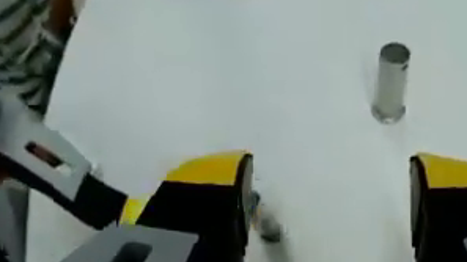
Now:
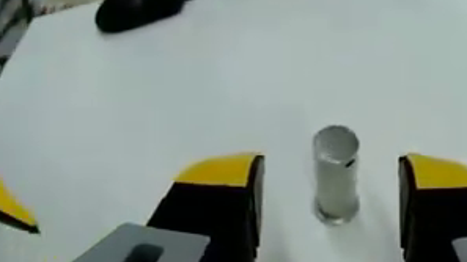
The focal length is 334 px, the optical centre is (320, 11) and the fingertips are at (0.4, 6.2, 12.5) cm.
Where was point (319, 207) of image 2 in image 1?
[377, 109]
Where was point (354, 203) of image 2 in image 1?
[402, 108]
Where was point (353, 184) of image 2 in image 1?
[403, 91]
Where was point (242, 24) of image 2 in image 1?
out of view
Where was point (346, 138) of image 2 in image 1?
[400, 50]
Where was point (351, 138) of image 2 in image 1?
[404, 50]
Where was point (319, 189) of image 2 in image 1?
[378, 93]
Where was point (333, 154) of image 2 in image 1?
[392, 59]
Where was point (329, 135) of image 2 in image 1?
[388, 50]
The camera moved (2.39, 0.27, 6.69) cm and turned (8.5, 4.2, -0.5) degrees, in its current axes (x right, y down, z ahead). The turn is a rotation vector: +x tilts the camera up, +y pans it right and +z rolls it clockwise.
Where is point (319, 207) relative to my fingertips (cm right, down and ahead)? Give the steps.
Same point in image 1: (377, 109)
Lens distortion: too large to triangulate
Depth by eye ≈ 15.7 cm
Right of the camera ≈ 0.0 cm
Down from the camera ≈ 10.6 cm
Offset = (right, down, depth) − fingertips = (0.0, 10.6, 15.7) − (0.4, 6.2, 12.5) = (-0.4, 4.4, 3.2) cm
Would closing now pinch that exact spot? no
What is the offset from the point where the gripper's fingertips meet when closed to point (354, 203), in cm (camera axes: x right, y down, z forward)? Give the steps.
Same point in image 1: (402, 108)
Lens distortion: too large to triangulate
Depth by eye ≈ 15.2 cm
Right of the camera ≈ 1.7 cm
Down from the camera ≈ 10.0 cm
Offset = (right, down, depth) − fingertips = (1.7, 10.0, 15.2) − (0.4, 6.2, 12.5) = (1.3, 3.8, 2.7) cm
Would closing now pinch that exact spot? no
